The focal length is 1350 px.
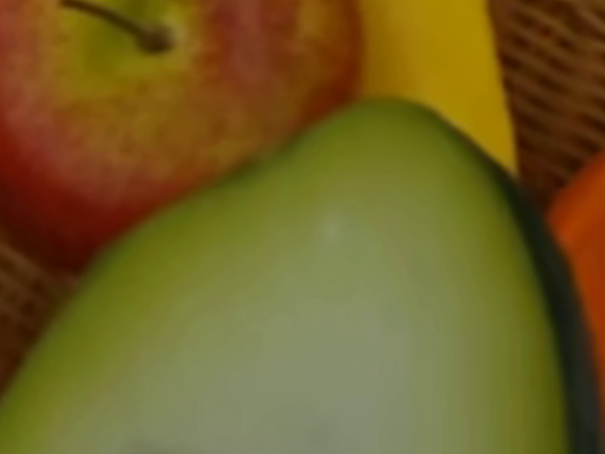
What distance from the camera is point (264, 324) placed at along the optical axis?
90 millimetres

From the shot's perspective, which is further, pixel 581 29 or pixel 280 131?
pixel 581 29

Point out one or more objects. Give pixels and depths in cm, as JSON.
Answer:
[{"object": "halved avocado", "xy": [353, 408], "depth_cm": 8.7}]

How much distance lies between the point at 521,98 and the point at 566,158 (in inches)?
0.67

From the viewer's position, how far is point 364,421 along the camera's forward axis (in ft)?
0.28

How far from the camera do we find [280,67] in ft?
0.75

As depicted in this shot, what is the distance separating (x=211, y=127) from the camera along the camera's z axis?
22.3cm

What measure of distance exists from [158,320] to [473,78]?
189mm

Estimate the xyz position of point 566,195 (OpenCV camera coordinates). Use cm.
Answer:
(5.2, -0.6, 27.4)

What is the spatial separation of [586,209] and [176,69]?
89 millimetres

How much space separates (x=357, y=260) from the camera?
0.293ft

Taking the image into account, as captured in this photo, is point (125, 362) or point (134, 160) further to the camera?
point (134, 160)

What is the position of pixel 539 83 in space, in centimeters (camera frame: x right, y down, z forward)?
(5.4, -3.3, 31.5)

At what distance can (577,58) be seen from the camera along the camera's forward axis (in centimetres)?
31.4

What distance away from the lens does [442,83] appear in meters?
0.27

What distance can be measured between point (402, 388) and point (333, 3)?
0.15 meters

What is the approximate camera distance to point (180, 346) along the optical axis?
9.2 cm
